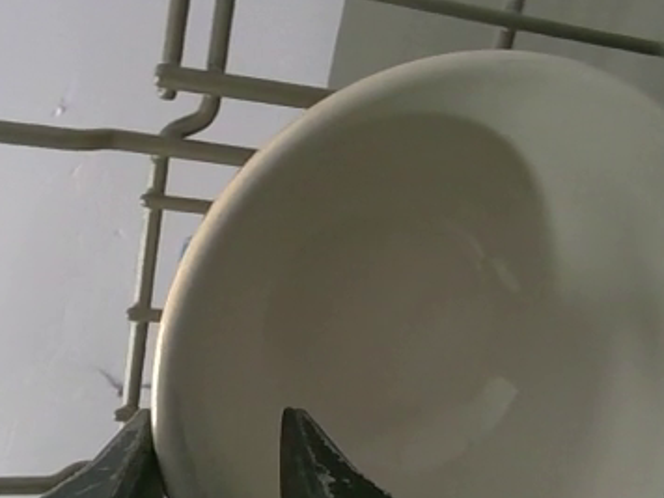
Prompt: I need to know which is nearer the camera, the spot at pixel 476,142 or the spot at pixel 181,193.
a) the spot at pixel 476,142
b) the spot at pixel 181,193
Response: a

Prompt: How far is the spot at pixel 539,493 away from the spot at pixel 422,470?
a) 5.0 centimeters
b) 2.8 centimeters
Response: b

Prompt: What's nearer the camera in this picture, the spot at pixel 278,122 or the spot at pixel 539,493?
a) the spot at pixel 539,493
b) the spot at pixel 278,122
Response: a

